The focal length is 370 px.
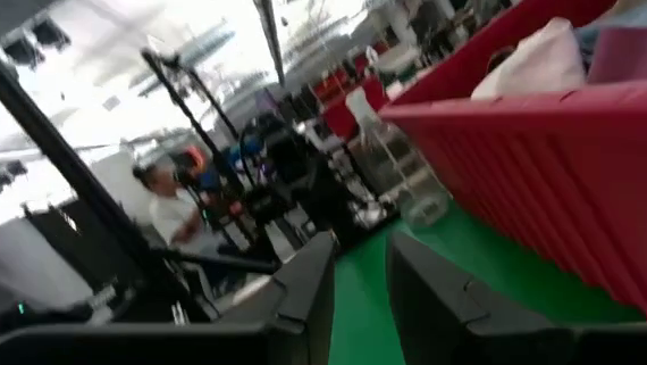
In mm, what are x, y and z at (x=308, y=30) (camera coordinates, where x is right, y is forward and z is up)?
(-194, 4760, 1952)

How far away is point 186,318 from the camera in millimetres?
725

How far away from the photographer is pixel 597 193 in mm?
223

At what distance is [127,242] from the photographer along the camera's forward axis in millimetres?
666

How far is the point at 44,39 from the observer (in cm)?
342.2

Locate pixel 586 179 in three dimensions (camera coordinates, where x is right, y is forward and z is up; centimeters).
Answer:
(16.2, 22.5, 0.2)

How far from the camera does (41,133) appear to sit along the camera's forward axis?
1.920 ft

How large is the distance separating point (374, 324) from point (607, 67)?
36.6 cm

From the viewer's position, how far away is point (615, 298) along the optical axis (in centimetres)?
28.3

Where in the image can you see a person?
[175,215]

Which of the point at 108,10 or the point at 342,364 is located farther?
the point at 108,10

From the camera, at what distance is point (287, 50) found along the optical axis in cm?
477.7

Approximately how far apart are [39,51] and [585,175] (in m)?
4.448

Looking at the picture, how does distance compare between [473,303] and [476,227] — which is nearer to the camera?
[473,303]

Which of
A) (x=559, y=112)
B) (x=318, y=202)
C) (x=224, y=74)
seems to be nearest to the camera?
(x=559, y=112)

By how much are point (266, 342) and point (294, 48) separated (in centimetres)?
507.9

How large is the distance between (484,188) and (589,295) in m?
0.146

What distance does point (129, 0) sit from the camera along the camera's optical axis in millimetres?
3636
